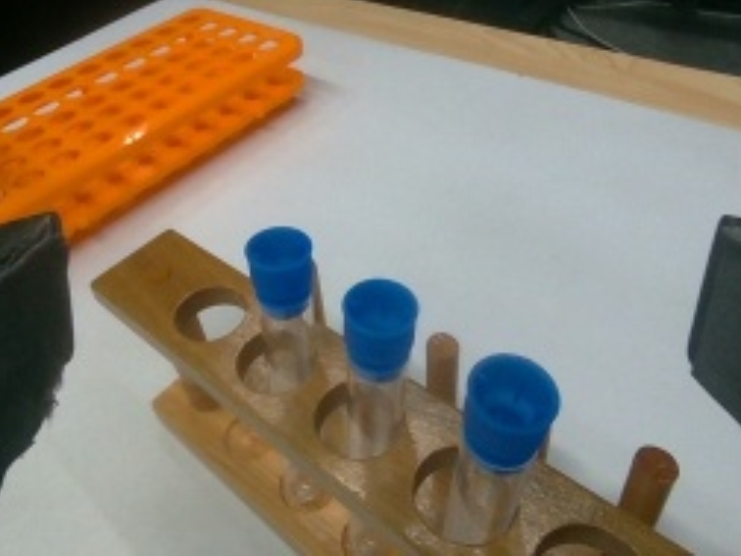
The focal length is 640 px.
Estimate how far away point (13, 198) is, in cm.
33.1
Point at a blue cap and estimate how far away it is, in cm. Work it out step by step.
Position in the image: (380, 304)
Opposite edges: (379, 280), (379, 380)
Apparent span = 380 − 280 = 100 px
True span ≈ 2.2 cm
Depth = focal length × true span ÷ apparent span = 640 × 2.2 ÷ 100 = 14.1 cm
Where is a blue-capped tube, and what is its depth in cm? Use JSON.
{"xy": [510, 386], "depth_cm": 12.1}
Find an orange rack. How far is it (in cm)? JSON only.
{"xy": [130, 116], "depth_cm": 38.4}
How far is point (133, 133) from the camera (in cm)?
36.8
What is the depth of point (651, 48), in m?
1.70
